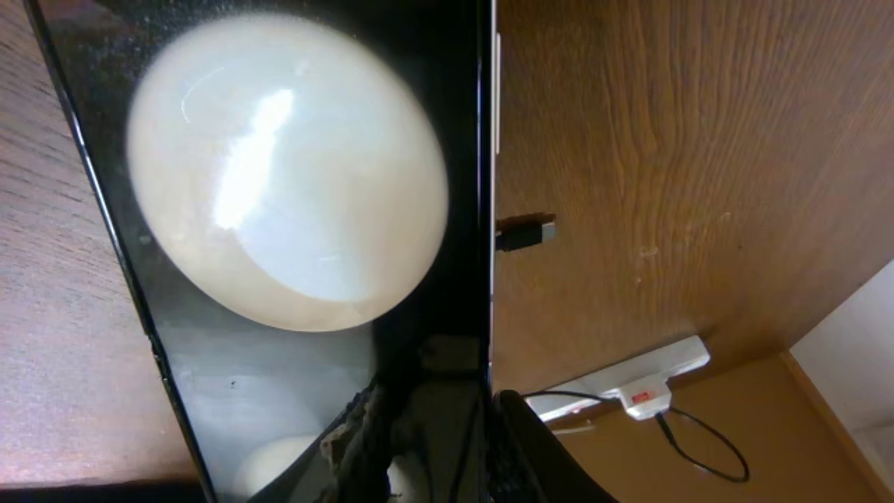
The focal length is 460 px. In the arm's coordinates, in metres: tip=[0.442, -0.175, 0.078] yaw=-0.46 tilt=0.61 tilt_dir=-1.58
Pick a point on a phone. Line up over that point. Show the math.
Phone: pixel (268, 384)
Spot straight below the gripper: (443, 412)
Gap right in the picture ≈ -0.033 m
Gap up in the picture ≈ 0.006 m
Picture right, in the arm's axes = (cos(yaw), sin(yaw)) = (cos(-0.46), sin(-0.46)) = (0.896, -0.444)
Picture up, in the arm's axes = (-sin(yaw), cos(yaw)) = (0.444, 0.896)
Move = gap right × picture right + gap up × picture up = -0.033 × (0.896, -0.444) + 0.006 × (0.444, 0.896) = (-0.027, 0.020) m
New position = tip + move = (0.442, -0.175) + (-0.027, 0.020) = (0.415, -0.155) m
Distance to move = √((-0.027)² + 0.020²) = 0.034 m
Lined up before the move (within 0.02 m)? 0.034 ≥ 0.02, so no
